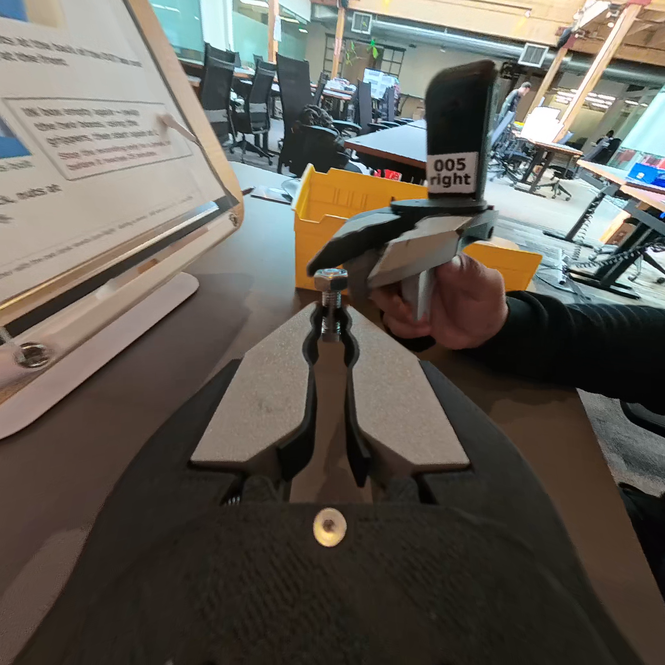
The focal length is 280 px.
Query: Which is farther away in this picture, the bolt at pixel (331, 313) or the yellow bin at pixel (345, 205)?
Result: the yellow bin
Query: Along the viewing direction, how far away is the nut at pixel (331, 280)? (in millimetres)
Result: 137mm
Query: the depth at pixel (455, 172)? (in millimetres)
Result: 218mm
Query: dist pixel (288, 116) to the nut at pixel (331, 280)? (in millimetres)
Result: 2153mm
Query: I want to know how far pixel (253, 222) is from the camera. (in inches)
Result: 19.2in
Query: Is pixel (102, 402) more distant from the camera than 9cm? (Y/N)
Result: Y
